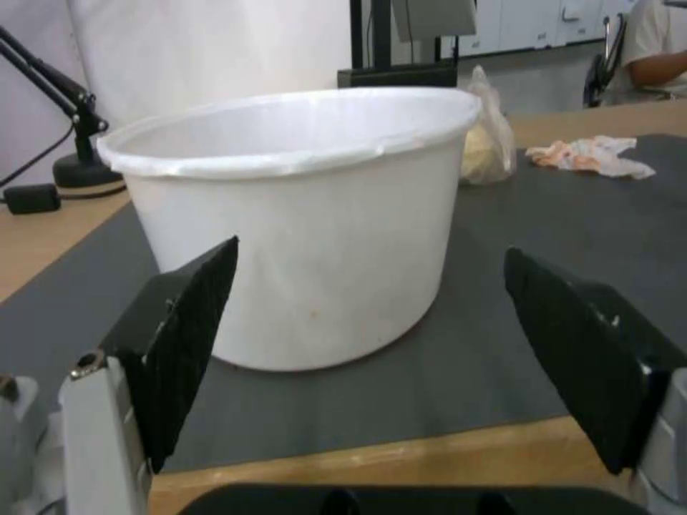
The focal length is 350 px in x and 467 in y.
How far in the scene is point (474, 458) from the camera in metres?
0.149

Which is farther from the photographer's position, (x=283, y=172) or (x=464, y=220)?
(x=464, y=220)

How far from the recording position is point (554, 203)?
13.00 inches

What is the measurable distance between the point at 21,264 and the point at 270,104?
0.812ft

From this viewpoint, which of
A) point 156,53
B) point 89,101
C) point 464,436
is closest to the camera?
point 464,436

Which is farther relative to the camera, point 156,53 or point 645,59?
point 645,59

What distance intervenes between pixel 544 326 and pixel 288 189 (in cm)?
9.1

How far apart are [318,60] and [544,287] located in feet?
2.290

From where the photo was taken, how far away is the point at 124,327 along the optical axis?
81 millimetres

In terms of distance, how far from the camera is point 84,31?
2.197 ft

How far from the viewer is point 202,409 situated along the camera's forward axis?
6.50 inches

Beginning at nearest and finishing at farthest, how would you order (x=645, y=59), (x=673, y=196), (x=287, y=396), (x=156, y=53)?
(x=287, y=396), (x=673, y=196), (x=156, y=53), (x=645, y=59)

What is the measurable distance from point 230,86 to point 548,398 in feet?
2.363

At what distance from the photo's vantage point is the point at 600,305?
0.082m

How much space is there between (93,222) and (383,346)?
0.366 meters

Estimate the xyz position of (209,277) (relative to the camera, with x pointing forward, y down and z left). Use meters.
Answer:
(0.102, 0.004, 0.039)

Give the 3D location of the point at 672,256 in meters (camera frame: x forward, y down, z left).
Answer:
(0.240, -0.002, -0.230)

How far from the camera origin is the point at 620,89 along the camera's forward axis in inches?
71.01

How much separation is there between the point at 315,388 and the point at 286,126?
20.0cm

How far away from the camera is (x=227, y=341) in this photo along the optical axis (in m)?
0.178

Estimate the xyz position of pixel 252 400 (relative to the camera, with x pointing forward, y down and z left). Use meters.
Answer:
(0.169, 0.052, 0.044)

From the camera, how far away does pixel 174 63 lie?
2.286ft

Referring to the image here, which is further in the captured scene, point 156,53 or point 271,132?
point 156,53
